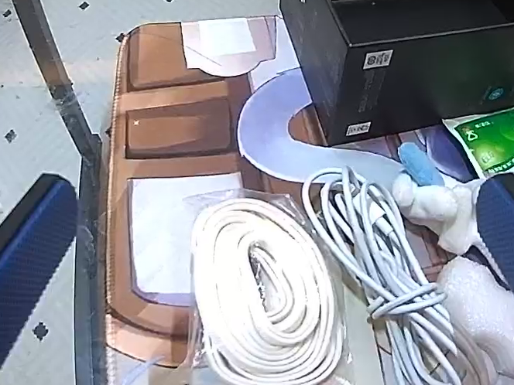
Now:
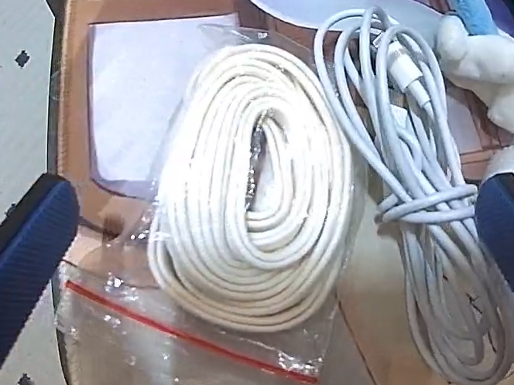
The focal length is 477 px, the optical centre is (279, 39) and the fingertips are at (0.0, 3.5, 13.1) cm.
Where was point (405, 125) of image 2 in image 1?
[379, 247]
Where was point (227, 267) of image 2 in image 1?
[253, 347]
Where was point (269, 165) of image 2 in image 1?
[268, 278]
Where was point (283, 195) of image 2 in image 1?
[285, 297]
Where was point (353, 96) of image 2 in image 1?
[337, 229]
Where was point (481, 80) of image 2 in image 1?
[428, 219]
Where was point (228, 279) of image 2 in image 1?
[256, 354]
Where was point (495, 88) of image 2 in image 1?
[440, 223]
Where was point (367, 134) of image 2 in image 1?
[351, 255]
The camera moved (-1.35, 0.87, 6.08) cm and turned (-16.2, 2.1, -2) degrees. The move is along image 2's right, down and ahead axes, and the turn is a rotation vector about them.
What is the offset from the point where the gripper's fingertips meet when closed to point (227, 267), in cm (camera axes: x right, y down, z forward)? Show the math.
Match in image 1: (253, 347)
Lens distortion: too large to triangulate
Depth ≈ 12.0 cm
Right of the camera ≈ -1.4 cm
Down from the camera ≈ 6.3 cm
Offset = (right, down, depth) − fingertips = (-1.4, 6.3, 12.0) − (0.0, 3.5, 13.1) = (-1.4, 2.8, -1.1) cm
If I closed now, would that point be between the fingertips? no
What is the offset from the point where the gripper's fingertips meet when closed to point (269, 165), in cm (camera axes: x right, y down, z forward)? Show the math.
Match in image 1: (268, 278)
Lens distortion: too large to triangulate
Depth ≈ 13.7 cm
Right of the camera = (x − centre x) × depth / focal length = (269 − 279) × 13.7 / 477 = -0.3 cm
Down from the camera = (y − centre y) × depth / focal length = (165 − 39) × 13.7 / 477 = 3.6 cm
Offset = (right, down, depth) − fingertips = (-0.3, 3.6, 13.7) − (0.0, 3.5, 13.1) = (-0.3, 0.1, 0.6) cm
If I closed now, would that point be between the fingertips? maybe
